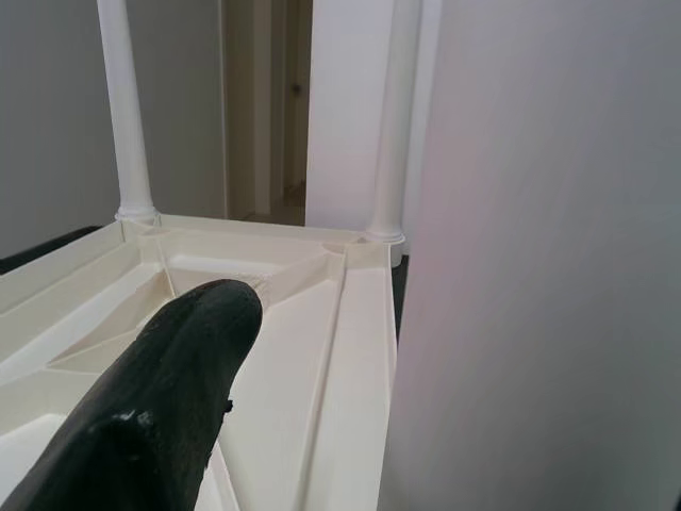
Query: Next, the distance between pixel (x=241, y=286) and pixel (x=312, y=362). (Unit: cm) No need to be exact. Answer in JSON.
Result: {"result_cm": 23}
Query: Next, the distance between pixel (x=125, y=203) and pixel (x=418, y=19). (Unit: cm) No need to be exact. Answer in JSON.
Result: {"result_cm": 39}
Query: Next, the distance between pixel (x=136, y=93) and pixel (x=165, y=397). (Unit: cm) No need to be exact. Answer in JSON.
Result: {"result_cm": 52}
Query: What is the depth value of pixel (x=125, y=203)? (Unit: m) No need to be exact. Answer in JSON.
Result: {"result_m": 0.52}
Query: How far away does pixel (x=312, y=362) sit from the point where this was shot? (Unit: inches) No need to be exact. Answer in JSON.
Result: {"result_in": 12}
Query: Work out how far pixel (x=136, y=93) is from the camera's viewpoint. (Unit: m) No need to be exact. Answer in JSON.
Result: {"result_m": 0.49}
